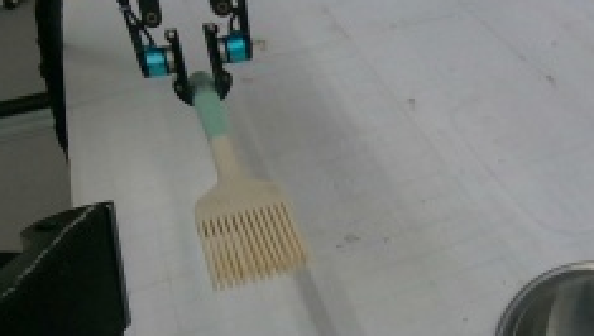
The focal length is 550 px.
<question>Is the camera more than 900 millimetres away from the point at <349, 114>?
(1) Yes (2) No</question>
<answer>2</answer>
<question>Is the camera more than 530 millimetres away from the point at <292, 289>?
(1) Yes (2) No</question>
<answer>2</answer>
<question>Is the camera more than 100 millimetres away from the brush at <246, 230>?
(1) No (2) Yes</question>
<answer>2</answer>
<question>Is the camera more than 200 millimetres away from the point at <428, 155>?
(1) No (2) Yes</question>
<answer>2</answer>
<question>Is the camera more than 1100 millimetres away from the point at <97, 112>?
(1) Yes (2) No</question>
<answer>2</answer>
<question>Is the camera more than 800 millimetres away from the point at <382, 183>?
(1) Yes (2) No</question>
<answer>2</answer>
